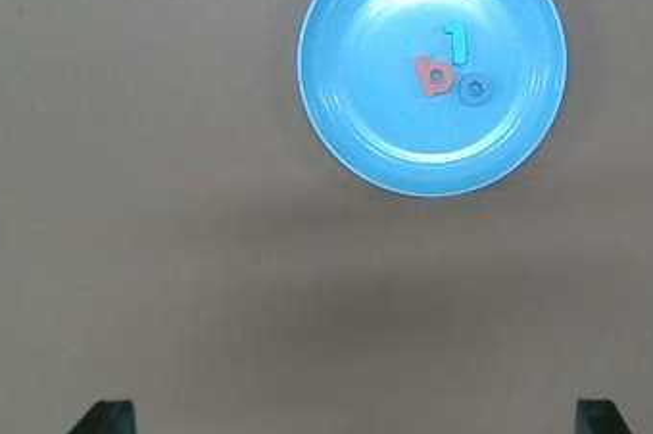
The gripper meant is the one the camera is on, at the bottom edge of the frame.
Prompt: Could you tell me the side and height adjustment to line the gripper up with the blue plate at 431,50? (in mm) No need to be exact. Answer in JSON. Count right and up as positive.
Response: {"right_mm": 29, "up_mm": 90}

